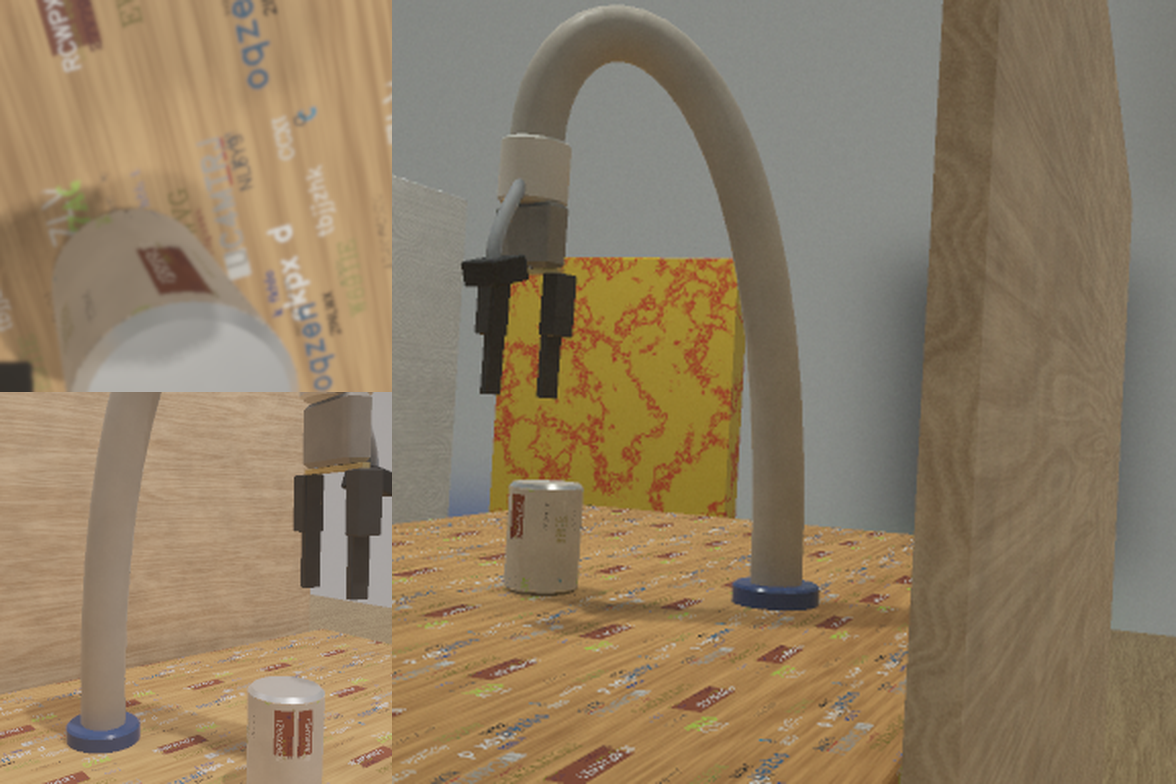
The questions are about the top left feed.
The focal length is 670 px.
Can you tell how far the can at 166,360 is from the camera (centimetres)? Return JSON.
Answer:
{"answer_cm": 21.0}
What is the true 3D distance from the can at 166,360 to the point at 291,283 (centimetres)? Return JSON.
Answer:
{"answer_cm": 14.0}
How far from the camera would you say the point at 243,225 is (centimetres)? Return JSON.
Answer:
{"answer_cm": 32.6}
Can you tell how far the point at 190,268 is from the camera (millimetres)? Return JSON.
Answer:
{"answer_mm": 240}
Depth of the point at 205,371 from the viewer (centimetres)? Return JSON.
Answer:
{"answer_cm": 21.4}
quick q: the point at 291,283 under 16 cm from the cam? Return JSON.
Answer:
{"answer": false}
